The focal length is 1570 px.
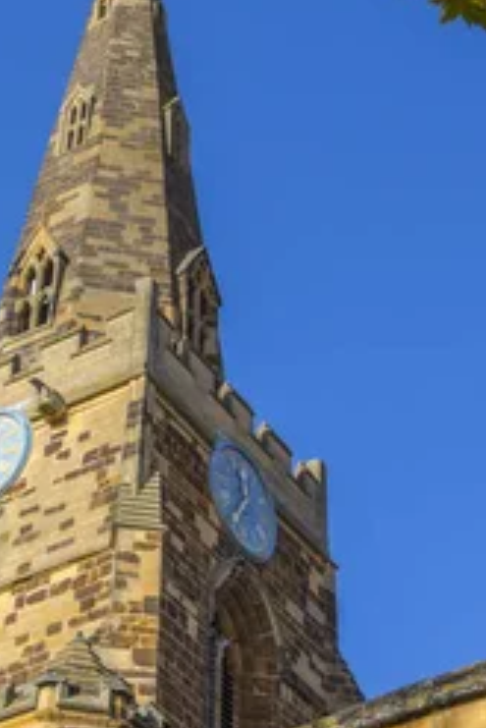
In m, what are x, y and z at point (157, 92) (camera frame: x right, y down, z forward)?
(-1.70, -5.40, 31.00)

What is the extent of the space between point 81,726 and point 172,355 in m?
7.75

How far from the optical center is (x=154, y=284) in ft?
78.3

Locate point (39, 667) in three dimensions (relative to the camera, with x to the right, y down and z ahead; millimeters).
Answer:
(-2425, 3593, 18864)

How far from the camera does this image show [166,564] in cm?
1928

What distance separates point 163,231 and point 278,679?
29.8 ft

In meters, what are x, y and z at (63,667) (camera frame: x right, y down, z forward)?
(-1.89, 3.16, 16.61)

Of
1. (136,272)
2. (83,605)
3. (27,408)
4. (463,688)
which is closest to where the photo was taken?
(463,688)

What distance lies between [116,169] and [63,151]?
5.50 feet

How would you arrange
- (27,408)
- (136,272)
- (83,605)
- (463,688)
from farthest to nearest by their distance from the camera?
(136,272) → (27,408) → (83,605) → (463,688)

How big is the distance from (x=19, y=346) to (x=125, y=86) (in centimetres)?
797

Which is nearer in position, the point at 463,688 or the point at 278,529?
the point at 463,688

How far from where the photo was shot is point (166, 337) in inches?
894

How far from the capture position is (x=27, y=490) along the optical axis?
69.9 feet

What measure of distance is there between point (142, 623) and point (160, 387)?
13.8ft

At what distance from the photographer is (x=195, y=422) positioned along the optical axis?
73.8ft

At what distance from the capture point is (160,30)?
3377 cm

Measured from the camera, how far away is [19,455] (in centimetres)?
2195

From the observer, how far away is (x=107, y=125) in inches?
1167

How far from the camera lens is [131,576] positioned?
62.0 ft

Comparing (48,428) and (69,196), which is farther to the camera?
(69,196)

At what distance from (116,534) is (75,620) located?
3.68ft

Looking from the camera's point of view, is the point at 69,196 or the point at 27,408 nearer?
the point at 27,408
